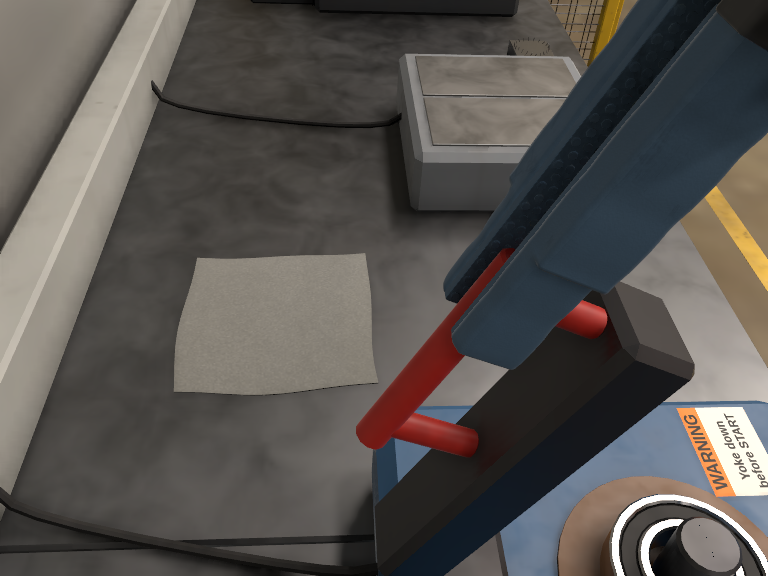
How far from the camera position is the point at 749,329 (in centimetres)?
190.7

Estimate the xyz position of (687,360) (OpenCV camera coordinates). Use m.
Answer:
(0.103, 0.025, 0.234)

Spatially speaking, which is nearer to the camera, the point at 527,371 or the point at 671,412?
the point at 527,371

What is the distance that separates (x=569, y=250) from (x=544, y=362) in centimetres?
8.5

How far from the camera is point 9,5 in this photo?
66.6 cm

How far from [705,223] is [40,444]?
7.178 ft

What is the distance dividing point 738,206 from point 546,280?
2444mm

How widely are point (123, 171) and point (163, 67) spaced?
26.2 cm

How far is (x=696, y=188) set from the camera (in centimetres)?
17.4

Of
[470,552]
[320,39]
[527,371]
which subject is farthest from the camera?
[320,39]

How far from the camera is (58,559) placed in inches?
19.08

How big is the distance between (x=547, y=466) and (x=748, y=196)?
246.3 centimetres

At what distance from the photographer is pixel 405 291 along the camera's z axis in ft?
2.30

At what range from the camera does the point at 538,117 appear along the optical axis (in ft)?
2.65

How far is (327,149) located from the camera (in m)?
0.89

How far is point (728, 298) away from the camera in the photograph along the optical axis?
1996 mm

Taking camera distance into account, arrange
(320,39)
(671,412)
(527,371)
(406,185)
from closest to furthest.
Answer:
(527,371) < (671,412) < (406,185) < (320,39)

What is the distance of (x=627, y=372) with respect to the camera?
0.23 metres

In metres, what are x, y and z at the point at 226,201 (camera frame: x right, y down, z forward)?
(-0.182, -0.100, 0.799)

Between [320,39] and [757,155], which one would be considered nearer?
[320,39]

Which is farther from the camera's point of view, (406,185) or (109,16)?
(109,16)

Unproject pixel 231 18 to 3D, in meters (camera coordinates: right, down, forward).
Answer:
(-0.261, -0.461, 1.179)

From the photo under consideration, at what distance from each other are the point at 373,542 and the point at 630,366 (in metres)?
0.33
